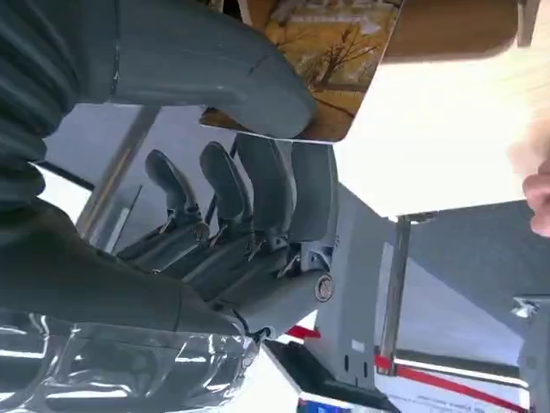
Prompt: Can you estimate how far pixel (536,172) is from pixel (522,83)? Use centimetres. Number only.
Response: 13.8

Prompt: i need the depth for pixel (536,172)
Use centimetres. Number only.
Response: 37.1

Prompt: Checking: how far is pixel (319,351) from pixel (525,158)? Use centimetres. Number only.
Response: 97.0

Prompt: Tell which is farther away: pixel (319,351) or pixel (426,102).
Response: pixel (319,351)

Prompt: Next, the distance between pixel (426,102) and pixel (541,138). Use centimetres. Number only.
Response: 11.5

Prompt: Find the distance between pixel (525,158) and the camera. Use centimetres. Number only.
Response: 35.8

Prompt: How far into the scene is pixel (366,275), counting from the camera? Use centimetres. Number only.
Response: 131.2

